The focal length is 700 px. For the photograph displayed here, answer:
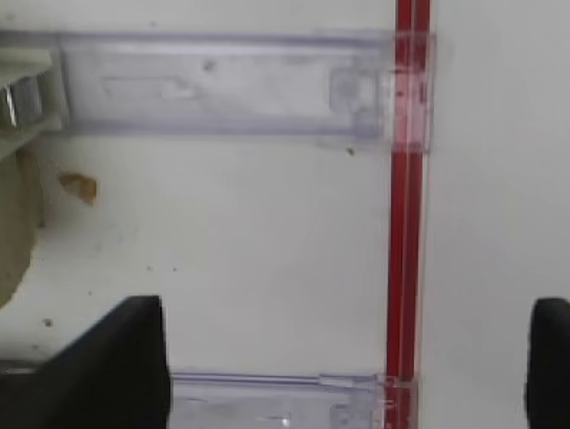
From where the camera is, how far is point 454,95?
0.213 meters

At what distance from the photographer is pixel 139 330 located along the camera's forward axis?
0.354ft

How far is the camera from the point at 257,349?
0.264 meters

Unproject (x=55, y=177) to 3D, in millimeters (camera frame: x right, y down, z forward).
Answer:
(-77, -13, 245)

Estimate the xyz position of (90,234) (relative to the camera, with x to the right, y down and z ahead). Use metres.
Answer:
(-0.067, 0.007, 0.253)

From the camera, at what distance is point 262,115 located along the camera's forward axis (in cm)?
22.5

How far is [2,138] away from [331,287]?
0.379 ft

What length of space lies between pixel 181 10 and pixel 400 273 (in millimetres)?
113

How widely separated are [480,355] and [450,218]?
0.056m

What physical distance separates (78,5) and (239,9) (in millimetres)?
50

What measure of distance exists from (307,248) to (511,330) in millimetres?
78

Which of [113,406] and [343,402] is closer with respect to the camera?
[113,406]

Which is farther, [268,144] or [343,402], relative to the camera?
[343,402]

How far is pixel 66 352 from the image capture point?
0.101m

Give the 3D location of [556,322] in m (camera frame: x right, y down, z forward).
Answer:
(0.041, 0.016, 0.104)

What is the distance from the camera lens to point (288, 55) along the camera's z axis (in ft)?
0.706

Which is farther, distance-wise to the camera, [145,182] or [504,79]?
[145,182]

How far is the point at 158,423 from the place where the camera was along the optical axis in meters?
0.118

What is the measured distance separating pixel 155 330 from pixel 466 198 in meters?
0.140

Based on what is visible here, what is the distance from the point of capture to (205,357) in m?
0.269

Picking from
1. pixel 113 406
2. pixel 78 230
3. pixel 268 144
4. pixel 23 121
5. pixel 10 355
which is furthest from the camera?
pixel 10 355

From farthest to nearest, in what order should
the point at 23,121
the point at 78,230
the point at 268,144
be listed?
1. the point at 78,230
2. the point at 268,144
3. the point at 23,121

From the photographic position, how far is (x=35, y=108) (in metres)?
0.213
